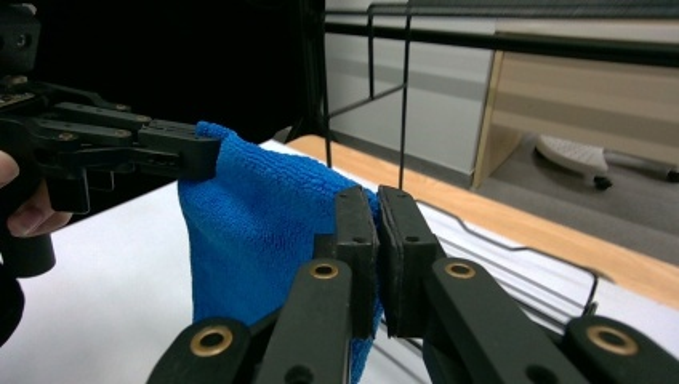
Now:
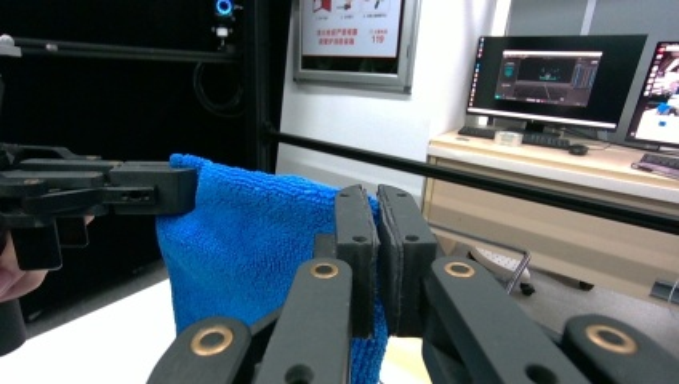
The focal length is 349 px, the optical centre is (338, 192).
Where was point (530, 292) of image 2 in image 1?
[606, 185]
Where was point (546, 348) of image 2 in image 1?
on the gripper
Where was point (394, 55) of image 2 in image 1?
out of view
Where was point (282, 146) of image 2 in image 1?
[329, 38]
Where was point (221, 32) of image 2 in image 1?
out of view
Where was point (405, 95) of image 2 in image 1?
out of view
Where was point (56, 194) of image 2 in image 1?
moved
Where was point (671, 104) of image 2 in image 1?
out of view
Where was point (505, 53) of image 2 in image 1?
out of view
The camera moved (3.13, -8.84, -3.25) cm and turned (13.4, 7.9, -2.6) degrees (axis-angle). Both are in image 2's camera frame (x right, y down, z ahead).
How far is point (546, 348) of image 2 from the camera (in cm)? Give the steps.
In image 1: it moves with the camera, so can't triangulate
Depth ≈ 5.3 cm
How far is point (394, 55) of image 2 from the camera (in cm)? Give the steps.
In image 1: out of view, so can't triangulate
Depth ≈ 138.8 cm
